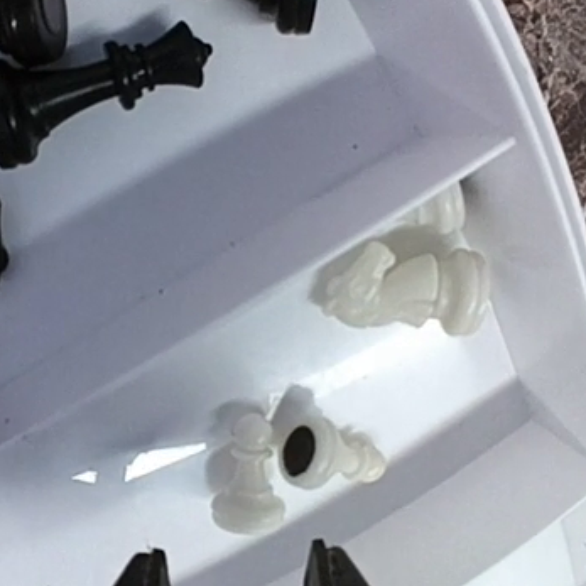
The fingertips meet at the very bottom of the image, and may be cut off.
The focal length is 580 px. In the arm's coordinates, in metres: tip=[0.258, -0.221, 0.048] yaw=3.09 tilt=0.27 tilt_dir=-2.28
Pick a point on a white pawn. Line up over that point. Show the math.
White pawn: at (245, 509)
Spot straight below the gripper: (214, 485)
Gap right in the image ≈ 0.006 m
Gap up in the image ≈ -0.005 m
Image right, in the arm's axes = (cos(yaw), sin(yaw)) = (cos(3.09), sin(3.09)) = (-0.999, 0.052)
Image up, in the arm's axes = (-sin(yaw), cos(yaw)) = (-0.052, -0.999)
Move = gap right × image right + gap up × image up = 0.006 × (-0.999, 0.052) + (-0.005) × (-0.052, -0.999) = (-0.006, 0.005) m
Target = tip + move = (0.258, -0.221) + (-0.006, 0.005) = (0.252, -0.216) m
Length of the move = √((-0.006)² + 0.005²) = 0.008 m
Lined up already (within 0.02 m)? 0.008 < 0.02, so yes
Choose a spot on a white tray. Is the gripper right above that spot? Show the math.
White tray: at (174, 230)
Spot straight below the gripper: (214, 485)
Gap right in the image ≈ -0.007 m
Gap up in the image ≈ 0.057 m
Image right, in the arm's axes = (cos(yaw), sin(yaw)) = (cos(3.09), sin(3.09)) = (-0.999, 0.052)
Image up, in the arm's axes = (-sin(yaw), cos(yaw)) = (-0.052, -0.999)
Move = gap right × image right + gap up × image up = -0.007 × (-0.999, 0.052) + 0.057 × (-0.052, -0.999) = (0.004, -0.057) m
Target = tip + move = (0.258, -0.221) + (0.004, -0.057) = (0.262, -0.278) m
Length of the move = √(0.004² + (-0.057)²) = 0.057 m
Lined up (within 0.02 m)? 0.057 ≥ 0.02, so no
